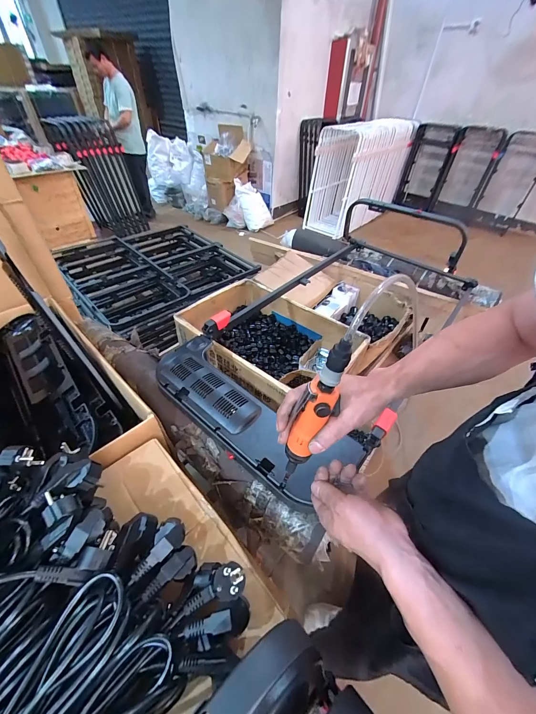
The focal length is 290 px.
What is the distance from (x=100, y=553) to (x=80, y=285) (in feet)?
6.012

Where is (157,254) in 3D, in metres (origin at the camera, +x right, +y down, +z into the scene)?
(-0.932, -0.868, 2.418)

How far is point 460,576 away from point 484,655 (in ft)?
0.192

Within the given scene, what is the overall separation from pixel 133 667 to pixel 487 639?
350mm

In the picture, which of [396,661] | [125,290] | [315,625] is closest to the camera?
[396,661]

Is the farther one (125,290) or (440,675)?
(125,290)

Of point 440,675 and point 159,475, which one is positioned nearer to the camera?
point 440,675

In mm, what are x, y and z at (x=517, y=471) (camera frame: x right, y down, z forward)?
(232, 107, 266)

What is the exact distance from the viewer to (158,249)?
7.863ft

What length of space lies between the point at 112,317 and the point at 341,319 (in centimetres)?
150.7

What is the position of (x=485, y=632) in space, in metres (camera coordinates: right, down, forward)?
(0.212, 0.269, 0.279)

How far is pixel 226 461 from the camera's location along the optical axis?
555mm

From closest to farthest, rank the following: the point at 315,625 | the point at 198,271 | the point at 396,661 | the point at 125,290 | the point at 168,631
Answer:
the point at 168,631 < the point at 396,661 < the point at 315,625 < the point at 125,290 < the point at 198,271

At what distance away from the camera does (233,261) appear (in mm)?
2060

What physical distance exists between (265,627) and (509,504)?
301mm

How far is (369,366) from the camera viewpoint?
3.304 ft

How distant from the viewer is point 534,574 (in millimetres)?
216

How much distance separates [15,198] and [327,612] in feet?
4.981

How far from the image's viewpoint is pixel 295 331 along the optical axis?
39.93 inches

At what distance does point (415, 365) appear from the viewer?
392mm

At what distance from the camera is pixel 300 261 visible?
1206mm

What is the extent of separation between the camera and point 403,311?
111.1 centimetres

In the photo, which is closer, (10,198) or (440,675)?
(440,675)
